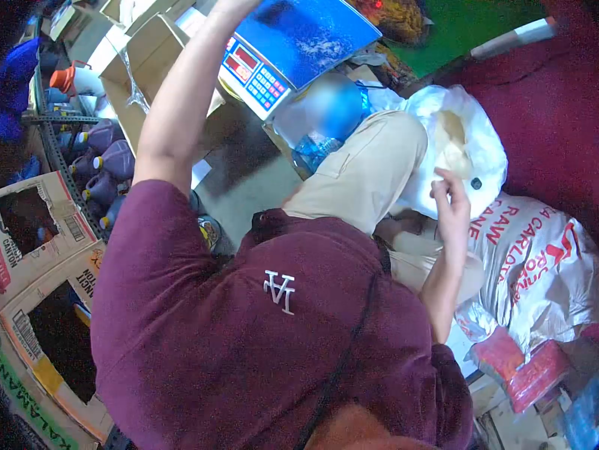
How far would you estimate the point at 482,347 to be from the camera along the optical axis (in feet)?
3.161

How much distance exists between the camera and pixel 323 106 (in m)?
0.569

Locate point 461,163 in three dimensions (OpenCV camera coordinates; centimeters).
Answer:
(49.2, -19.5, 55.9)

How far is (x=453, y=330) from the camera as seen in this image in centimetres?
109.7

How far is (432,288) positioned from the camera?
343mm

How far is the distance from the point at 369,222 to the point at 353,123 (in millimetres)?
297

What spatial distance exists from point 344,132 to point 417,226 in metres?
0.409

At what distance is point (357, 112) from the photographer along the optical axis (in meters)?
0.563

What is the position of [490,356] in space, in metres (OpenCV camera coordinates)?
(1.182, 0.819, 0.887)

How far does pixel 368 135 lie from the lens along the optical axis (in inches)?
15.54

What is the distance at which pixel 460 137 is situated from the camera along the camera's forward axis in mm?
565

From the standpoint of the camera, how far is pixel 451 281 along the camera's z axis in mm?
311

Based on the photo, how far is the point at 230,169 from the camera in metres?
0.818

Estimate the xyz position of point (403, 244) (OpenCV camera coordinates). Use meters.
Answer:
(0.331, 0.062, 0.679)
